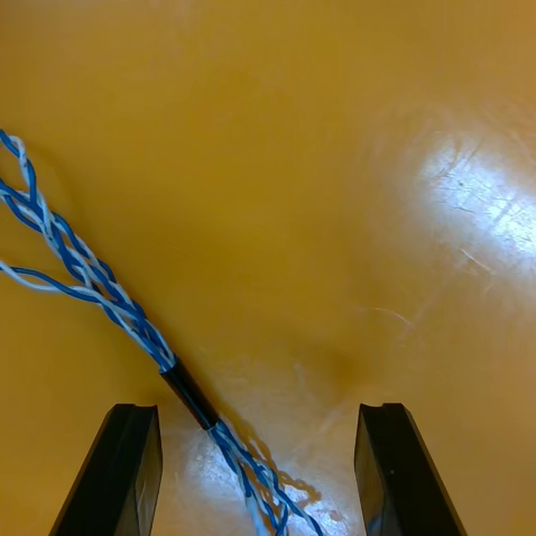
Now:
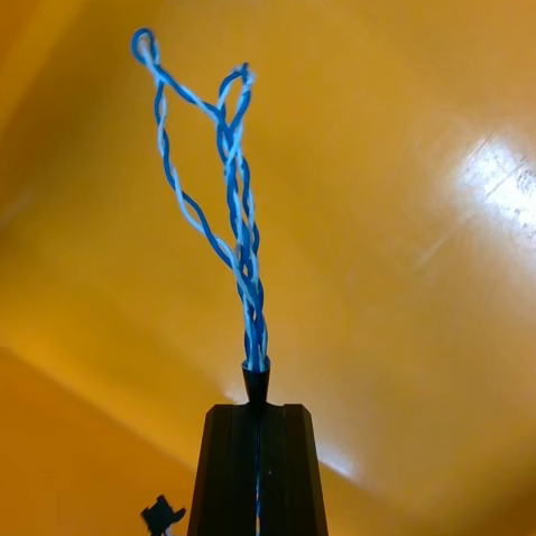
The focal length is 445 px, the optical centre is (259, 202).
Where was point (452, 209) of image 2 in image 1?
[443, 249]
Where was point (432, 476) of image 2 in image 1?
out of view
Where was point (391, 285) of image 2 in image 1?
[364, 374]
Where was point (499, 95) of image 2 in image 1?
[496, 64]
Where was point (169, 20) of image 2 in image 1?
out of view
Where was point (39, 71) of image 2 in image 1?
out of view
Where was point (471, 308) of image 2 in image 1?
[489, 394]
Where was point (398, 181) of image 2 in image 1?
[354, 214]
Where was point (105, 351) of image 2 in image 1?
out of view
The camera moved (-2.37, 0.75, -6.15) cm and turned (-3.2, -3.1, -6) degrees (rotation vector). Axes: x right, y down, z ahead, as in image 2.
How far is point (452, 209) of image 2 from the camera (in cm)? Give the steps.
In image 1: (443, 249)
Lens distortion: small
Without the rotation = (443, 249) rotated by (3.2, 3.1, 6) degrees = (466, 245)
Disparity in y = 245 - 209 = 36 px
Pixels from centre = 245 - 202 = 43 px
Depth = (focal length * move down - pixels from centre * move ahead) / disparity = (445 * 0.75 - 43 * (-6.15)) / 36 = (333.75 - (-264.45)) / 36 = 598.2 / 36 = 16.6 cm
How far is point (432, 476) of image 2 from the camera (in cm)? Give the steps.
In image 1: out of view, so can't triangulate
Depth ≈ 20.1 cm
